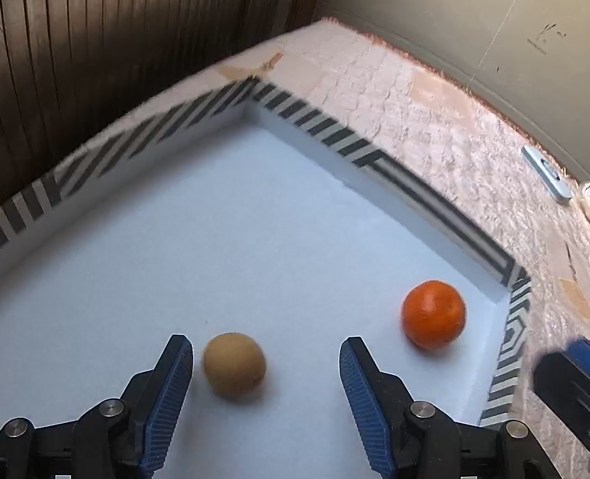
> How far back from the lens is the orange at (434, 313)?
The camera is separated from the orange at (434, 313) by 0.148 m.
> Guess how far the tan round fruit at (235, 365) is from the lens.
Looking through the camera, the tan round fruit at (235, 365) is about 0.113 m away.
> The shallow white box at (215, 214) is how far from the camera?
The camera is separated from the shallow white box at (215, 214) by 0.177 m.
> farther from camera: the spot at pixel (442, 156) or the spot at pixel (18, 102)?
Depth comparison of the spot at pixel (442, 156) and the spot at pixel (18, 102): the farther is the spot at pixel (442, 156).
> How far away from the viewer does the spot at pixel (486, 324) sit?
The estimated depth of the spot at pixel (486, 324) from the camera is 0.189 m.
> Which has the lower depth value, the spot at pixel (262, 450) or the spot at pixel (519, 297)?
Measured from the camera, the closer of the spot at pixel (262, 450) and the spot at pixel (519, 297) is the spot at pixel (262, 450).
